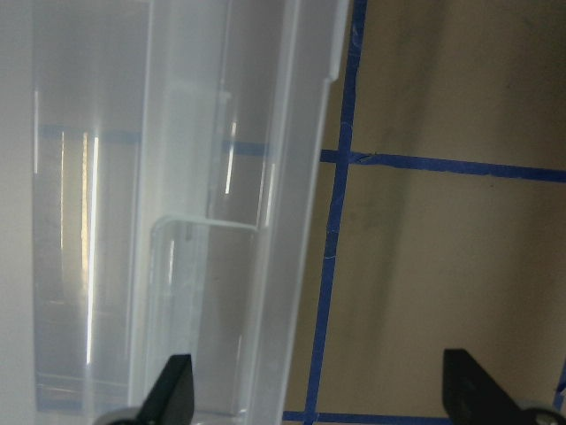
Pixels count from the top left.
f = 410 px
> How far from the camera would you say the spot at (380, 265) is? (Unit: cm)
34.8 cm
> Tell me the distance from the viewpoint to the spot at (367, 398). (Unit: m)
0.378 m
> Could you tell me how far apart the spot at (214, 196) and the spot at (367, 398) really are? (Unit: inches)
9.2 in
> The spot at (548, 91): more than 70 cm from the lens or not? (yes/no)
No
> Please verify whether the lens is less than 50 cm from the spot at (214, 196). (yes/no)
Yes
